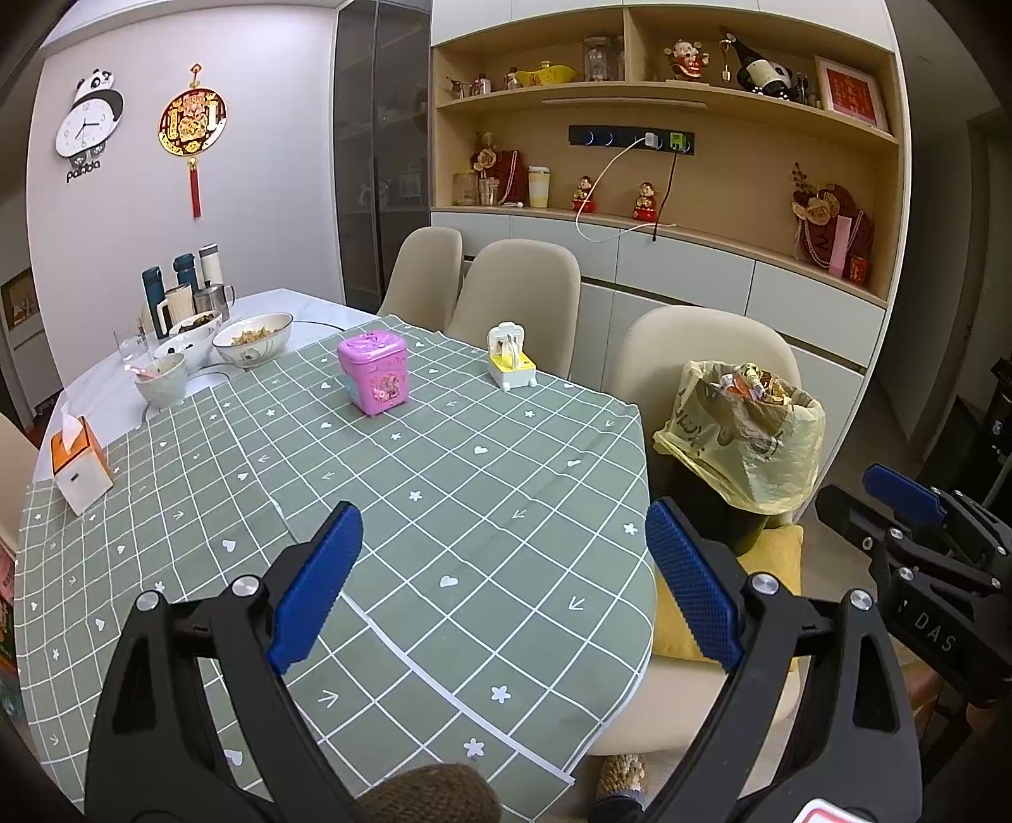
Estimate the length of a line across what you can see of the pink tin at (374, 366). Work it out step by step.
Real size ≈ 10.9 cm
Opposite edges: (368, 331), (382, 412)
Apparent size = √((382 − 368)² + (412 − 331)²) = 82 px
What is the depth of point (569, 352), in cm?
107.2
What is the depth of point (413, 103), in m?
1.28
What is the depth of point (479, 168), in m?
1.48
